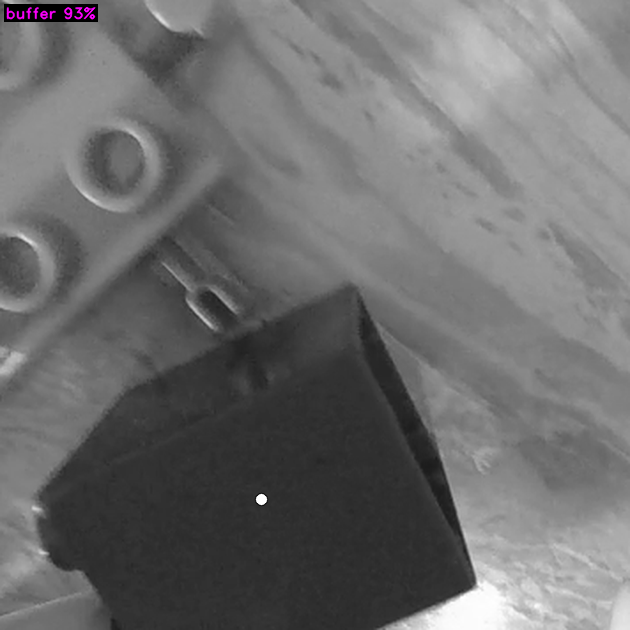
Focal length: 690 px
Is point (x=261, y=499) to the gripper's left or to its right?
left
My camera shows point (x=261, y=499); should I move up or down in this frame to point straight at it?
up
